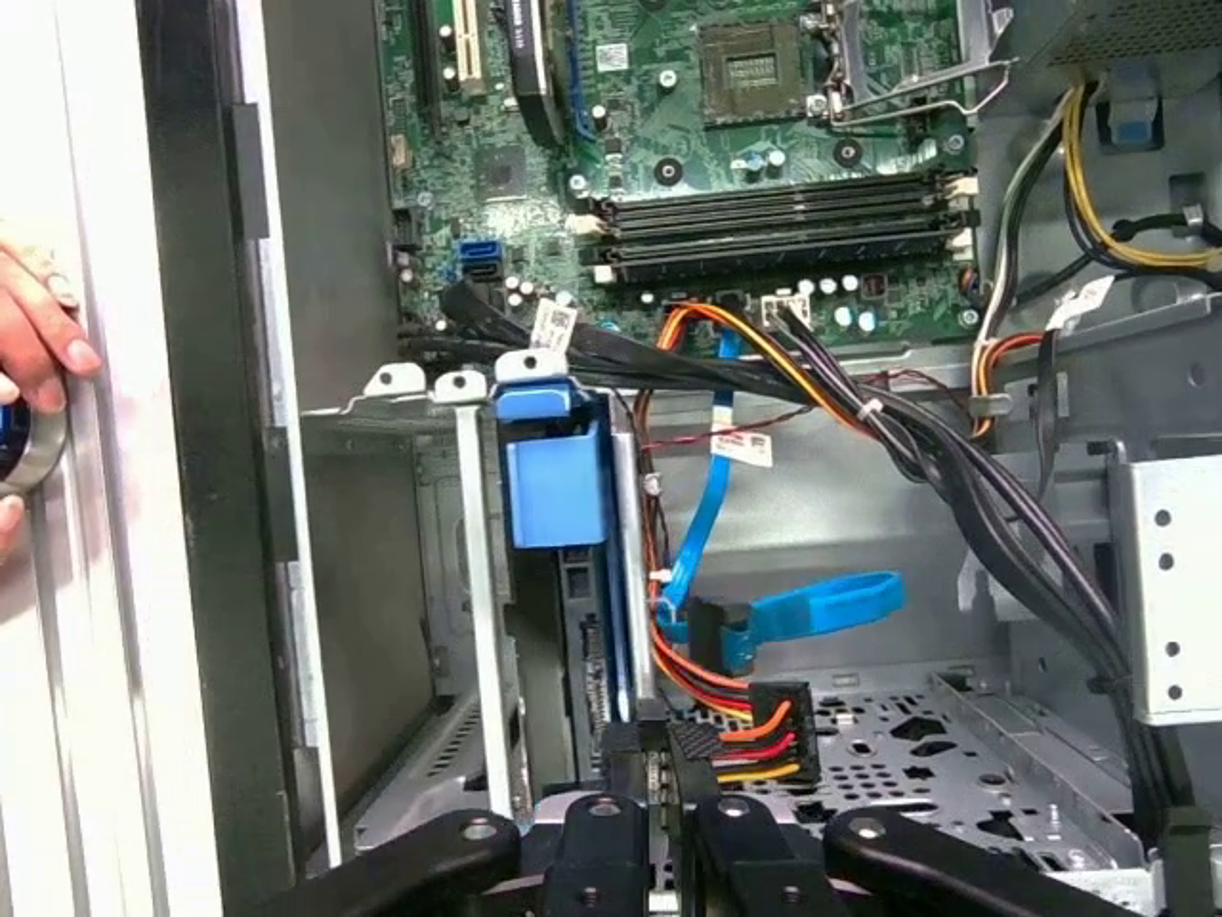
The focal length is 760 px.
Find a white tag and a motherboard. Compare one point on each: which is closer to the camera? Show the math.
White tag: pixel (1093, 295), depth: about 23.9 cm
Motherboard: pixel (617, 161), depth: about 32.3 cm
Compare the depths: 23.9 < 32.3
Answer: white tag
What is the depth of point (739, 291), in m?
0.31
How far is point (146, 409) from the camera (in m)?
0.36
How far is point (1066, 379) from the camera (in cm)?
25.6
